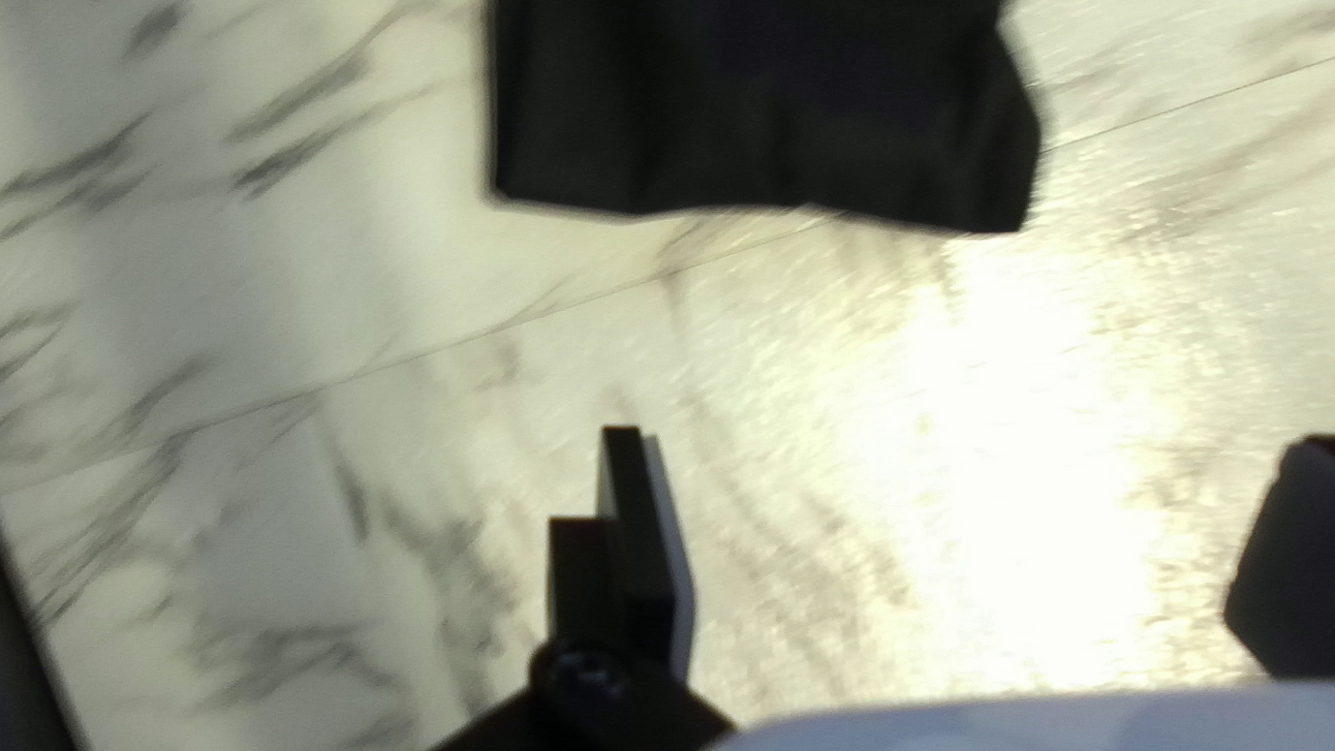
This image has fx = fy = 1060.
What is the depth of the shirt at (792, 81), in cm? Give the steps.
Actual size ≈ 22.7 cm
Edges: (491, 81), (1021, 81)
Size in pixels = 1021 - 491 = 530 px
Depth = focal length * actual size / size in pixels = 1060 * 22.7 / 530 = 45.4 cm
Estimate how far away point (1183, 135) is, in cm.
50.3
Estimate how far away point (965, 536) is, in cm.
52.6
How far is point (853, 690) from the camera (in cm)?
53.4
